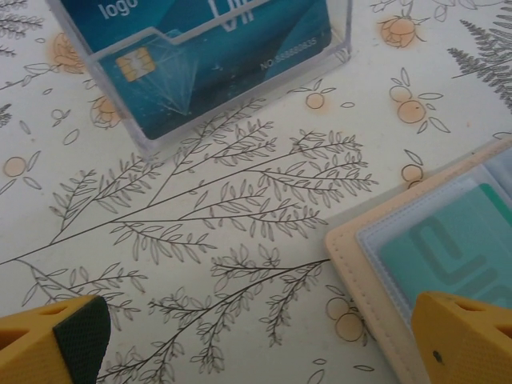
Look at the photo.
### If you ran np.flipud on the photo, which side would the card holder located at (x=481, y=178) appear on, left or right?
Right.

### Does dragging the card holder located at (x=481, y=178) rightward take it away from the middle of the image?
Yes.

